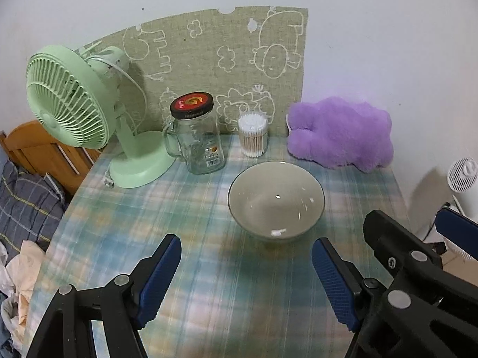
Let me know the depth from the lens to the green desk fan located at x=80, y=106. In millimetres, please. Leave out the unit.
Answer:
207
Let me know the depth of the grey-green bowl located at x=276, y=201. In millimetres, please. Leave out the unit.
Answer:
325
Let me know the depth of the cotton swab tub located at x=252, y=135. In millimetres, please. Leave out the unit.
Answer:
381
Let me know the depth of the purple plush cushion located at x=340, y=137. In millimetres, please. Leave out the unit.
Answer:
348
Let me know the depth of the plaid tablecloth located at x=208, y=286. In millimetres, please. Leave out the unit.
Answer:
264
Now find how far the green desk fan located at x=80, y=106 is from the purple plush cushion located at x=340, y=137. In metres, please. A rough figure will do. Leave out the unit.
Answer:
0.41
